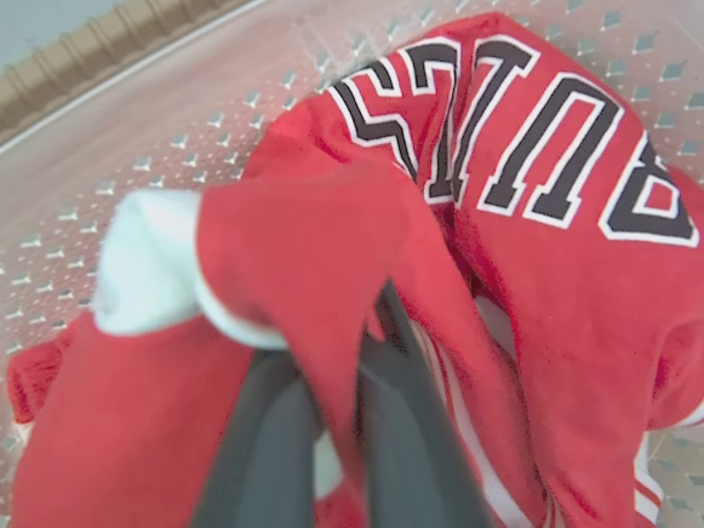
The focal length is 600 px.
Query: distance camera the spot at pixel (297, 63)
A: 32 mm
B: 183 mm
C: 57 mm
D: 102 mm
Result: B
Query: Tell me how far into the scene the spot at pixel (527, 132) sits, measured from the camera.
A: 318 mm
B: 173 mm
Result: B
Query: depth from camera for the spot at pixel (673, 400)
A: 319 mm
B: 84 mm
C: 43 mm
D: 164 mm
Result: D
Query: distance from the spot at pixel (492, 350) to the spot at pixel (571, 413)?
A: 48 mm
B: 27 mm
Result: B
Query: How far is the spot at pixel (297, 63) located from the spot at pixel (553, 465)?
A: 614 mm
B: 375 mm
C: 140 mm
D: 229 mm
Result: C
